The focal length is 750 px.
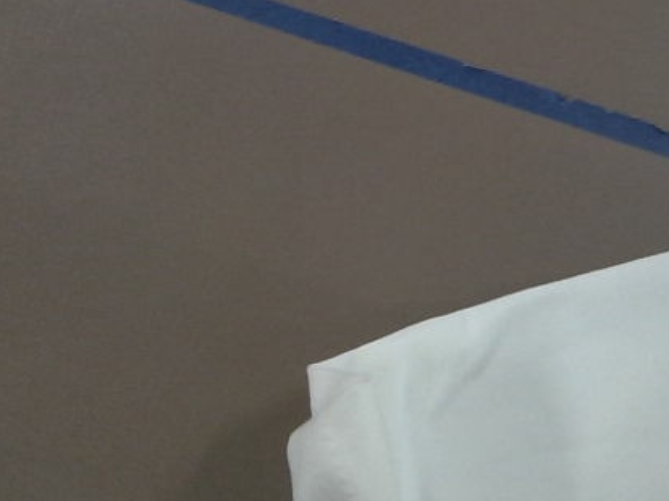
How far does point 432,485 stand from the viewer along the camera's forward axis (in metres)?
0.20

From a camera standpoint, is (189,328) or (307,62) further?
(307,62)

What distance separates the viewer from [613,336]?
0.714 feet

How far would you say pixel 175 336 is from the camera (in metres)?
0.22

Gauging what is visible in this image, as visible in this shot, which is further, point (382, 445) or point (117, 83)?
point (117, 83)

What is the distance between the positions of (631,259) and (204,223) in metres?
0.13

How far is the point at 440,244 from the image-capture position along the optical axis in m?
0.23

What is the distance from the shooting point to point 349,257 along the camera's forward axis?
22.4 cm

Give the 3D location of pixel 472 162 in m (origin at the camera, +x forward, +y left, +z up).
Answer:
(0.234, -0.043, 0.027)

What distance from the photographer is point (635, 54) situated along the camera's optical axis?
246 millimetres

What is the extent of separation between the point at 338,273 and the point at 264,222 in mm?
27

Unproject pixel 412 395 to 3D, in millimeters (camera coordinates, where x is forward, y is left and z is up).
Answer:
(205, -21, -39)

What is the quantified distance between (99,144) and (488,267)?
12.5 centimetres

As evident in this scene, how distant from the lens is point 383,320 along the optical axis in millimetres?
219

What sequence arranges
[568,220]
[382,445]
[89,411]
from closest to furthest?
[382,445] < [89,411] < [568,220]

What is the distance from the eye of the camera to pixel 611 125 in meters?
0.24

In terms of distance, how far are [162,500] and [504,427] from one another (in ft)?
0.31

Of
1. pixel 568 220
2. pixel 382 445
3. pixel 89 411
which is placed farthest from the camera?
pixel 568 220

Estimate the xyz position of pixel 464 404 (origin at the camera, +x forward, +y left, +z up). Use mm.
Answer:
(209, -36, -43)

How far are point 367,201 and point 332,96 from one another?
0.121 ft

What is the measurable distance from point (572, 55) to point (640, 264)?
7.2cm

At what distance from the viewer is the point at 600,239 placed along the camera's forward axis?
22.8 cm

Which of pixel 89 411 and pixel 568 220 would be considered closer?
pixel 89 411
